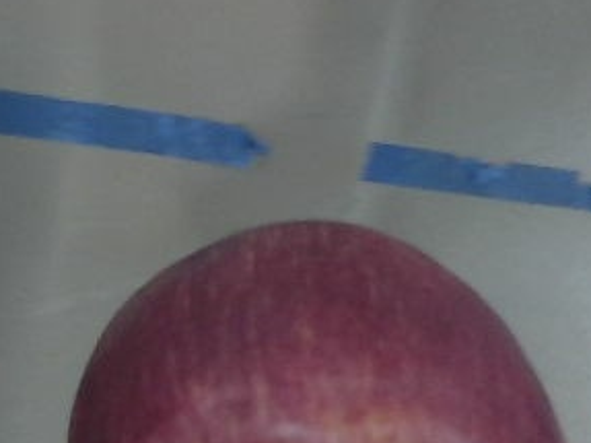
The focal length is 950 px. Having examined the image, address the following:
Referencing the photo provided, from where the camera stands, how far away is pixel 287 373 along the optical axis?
0.12 metres

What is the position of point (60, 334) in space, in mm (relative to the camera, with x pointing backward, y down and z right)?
(-224, 27, -55)

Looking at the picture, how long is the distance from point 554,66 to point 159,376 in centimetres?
15.6

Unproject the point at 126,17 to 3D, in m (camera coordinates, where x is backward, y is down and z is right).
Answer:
(-0.209, -0.045, -0.038)

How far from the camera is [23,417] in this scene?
8.92 inches

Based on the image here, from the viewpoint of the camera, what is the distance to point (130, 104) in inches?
8.43

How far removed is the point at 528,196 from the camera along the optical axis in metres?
0.25

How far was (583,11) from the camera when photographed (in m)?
0.24

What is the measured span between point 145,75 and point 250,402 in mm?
115

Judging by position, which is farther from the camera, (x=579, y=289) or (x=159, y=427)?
(x=579, y=289)

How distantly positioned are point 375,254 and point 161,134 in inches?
3.62

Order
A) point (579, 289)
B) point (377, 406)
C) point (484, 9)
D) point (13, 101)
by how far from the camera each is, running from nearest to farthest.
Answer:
1. point (377, 406)
2. point (13, 101)
3. point (484, 9)
4. point (579, 289)

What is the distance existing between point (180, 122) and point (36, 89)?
33mm

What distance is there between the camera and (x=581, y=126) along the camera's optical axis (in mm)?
249

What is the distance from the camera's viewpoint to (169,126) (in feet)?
0.71

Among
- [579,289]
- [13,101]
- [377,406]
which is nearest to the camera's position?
[377,406]

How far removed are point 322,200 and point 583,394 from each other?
0.10 meters

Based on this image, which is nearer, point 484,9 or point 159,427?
point 159,427

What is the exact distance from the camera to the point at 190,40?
21.4 cm

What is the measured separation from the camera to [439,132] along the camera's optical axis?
238mm

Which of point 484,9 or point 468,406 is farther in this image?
point 484,9

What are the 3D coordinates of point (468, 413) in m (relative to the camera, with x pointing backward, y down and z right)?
(-0.118, 0.023, 0.021)

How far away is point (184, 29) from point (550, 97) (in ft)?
0.31
